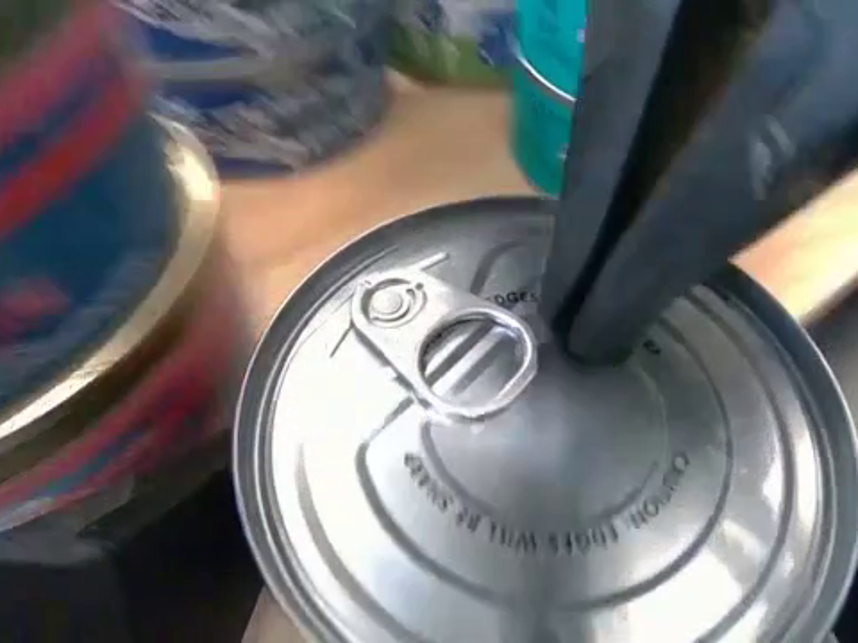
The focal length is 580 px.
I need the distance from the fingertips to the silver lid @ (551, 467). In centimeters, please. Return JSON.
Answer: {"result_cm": 3.1}
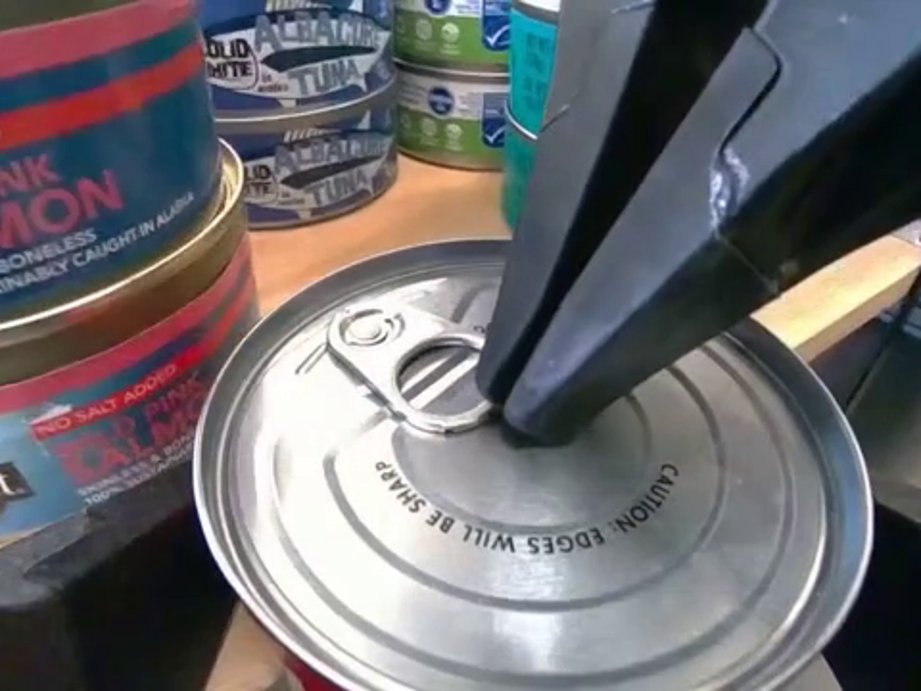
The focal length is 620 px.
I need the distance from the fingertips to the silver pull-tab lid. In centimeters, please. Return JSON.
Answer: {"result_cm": 2.7}
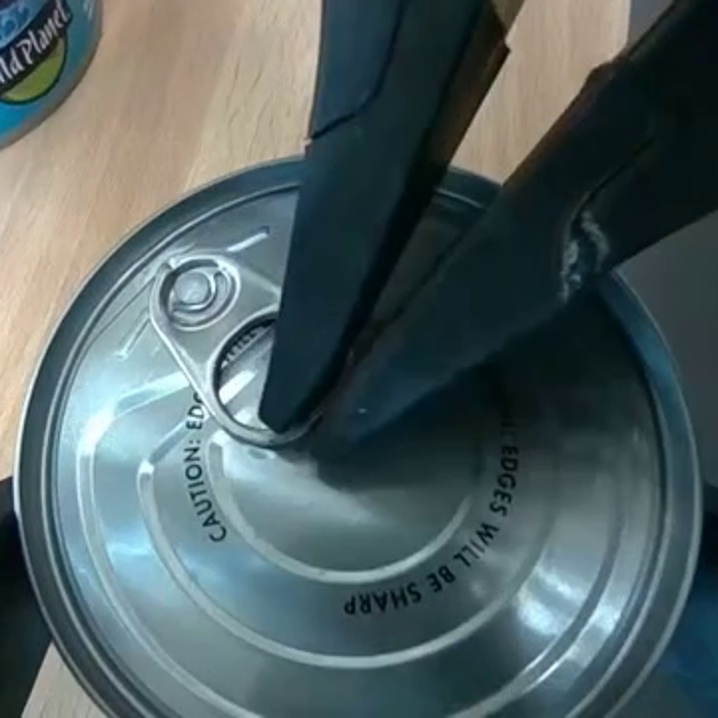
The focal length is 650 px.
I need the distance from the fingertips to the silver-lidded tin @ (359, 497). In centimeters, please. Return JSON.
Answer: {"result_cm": 3.4}
